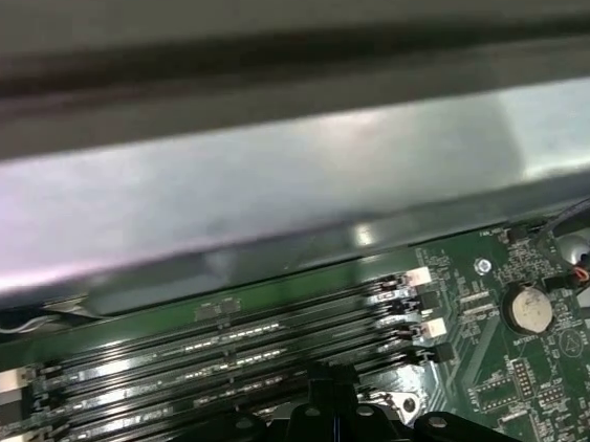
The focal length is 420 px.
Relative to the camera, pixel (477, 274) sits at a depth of 188 mm.
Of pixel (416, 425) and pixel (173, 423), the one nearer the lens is pixel (416, 425).
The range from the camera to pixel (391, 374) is 171 mm.
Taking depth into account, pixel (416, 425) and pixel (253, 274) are 76 mm apart.
